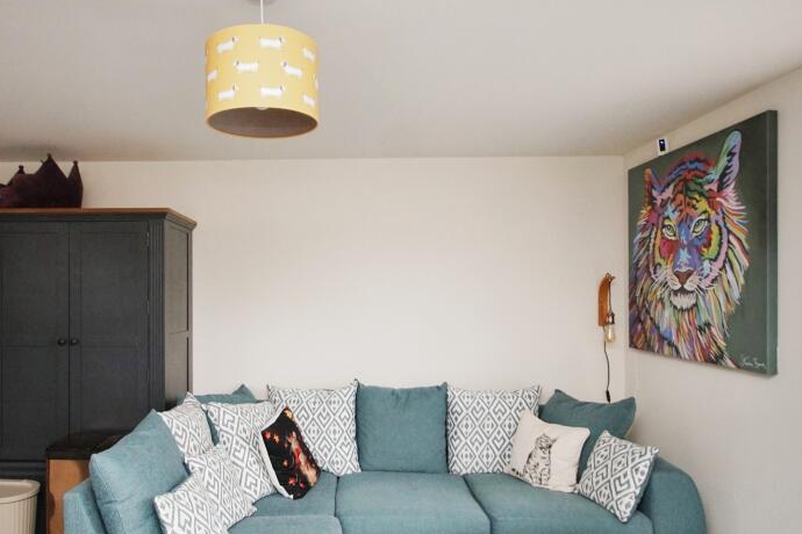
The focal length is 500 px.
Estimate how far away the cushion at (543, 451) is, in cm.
289.0
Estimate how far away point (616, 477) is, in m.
2.490
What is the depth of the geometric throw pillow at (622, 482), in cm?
255.0
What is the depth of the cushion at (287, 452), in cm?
272.0
